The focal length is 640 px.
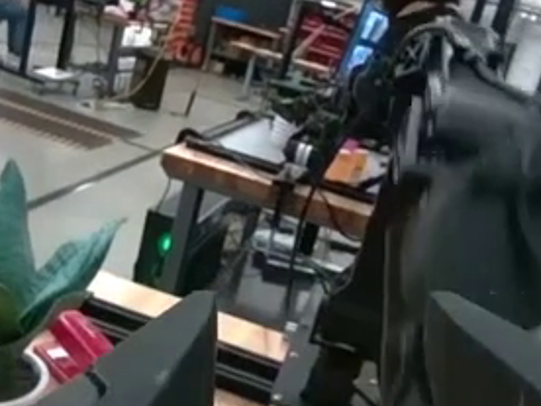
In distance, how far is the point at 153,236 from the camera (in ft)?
7.654

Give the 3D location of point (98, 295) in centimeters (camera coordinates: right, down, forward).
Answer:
(-23.2, 12.5, 86.1)

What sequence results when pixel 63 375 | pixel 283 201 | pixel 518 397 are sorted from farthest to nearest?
pixel 283 201
pixel 63 375
pixel 518 397

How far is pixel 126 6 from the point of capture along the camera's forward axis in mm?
5300

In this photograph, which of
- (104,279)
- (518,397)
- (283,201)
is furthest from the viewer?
(283,201)

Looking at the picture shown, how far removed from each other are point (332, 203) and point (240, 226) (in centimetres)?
112.3

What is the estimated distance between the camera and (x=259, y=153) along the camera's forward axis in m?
2.010

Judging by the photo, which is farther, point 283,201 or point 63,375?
point 283,201

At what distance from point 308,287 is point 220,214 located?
670 millimetres

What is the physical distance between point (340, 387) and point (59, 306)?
33.9 centimetres

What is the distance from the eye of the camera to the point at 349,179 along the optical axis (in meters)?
1.931

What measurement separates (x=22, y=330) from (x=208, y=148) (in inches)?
58.79

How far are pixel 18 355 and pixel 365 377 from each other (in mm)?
386

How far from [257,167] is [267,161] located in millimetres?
48

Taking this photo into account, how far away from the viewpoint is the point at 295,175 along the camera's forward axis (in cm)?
182.3

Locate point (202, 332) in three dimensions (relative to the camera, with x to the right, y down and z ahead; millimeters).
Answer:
(-9, 18, 88)

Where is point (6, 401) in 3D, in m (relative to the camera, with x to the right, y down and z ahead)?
(-0.221, 0.166, 0.528)

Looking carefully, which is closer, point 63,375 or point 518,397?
point 518,397

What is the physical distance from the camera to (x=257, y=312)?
2632 mm

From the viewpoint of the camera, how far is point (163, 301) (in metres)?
0.905

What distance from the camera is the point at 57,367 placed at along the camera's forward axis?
0.680 meters

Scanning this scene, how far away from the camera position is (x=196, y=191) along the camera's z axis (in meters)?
1.974
